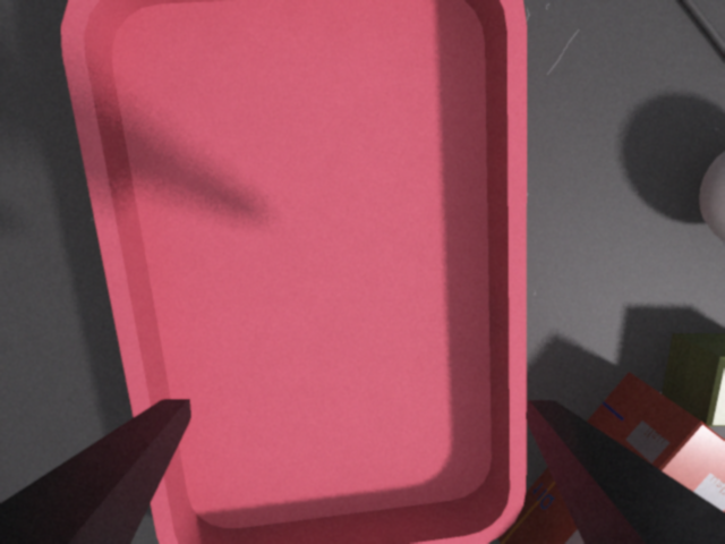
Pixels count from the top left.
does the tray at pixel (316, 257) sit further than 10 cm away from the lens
yes
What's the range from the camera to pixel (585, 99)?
18.4 cm
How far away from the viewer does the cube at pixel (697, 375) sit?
19.4 cm
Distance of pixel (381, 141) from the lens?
17.7 cm
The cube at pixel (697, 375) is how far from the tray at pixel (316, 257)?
15.1 cm
